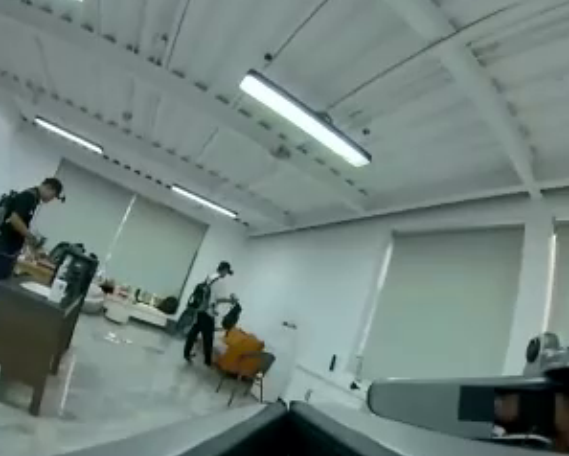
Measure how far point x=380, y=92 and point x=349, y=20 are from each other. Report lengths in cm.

Straight line: 61.4 centimeters.

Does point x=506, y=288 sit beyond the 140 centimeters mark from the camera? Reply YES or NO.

YES

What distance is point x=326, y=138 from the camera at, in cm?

I'd say 223.2 centimeters.

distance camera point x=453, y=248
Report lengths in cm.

Estimated at 271.3 centimeters.

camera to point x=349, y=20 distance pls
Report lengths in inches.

Roughly 62.2 inches.

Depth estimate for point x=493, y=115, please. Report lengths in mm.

It's 1559 millimeters away.

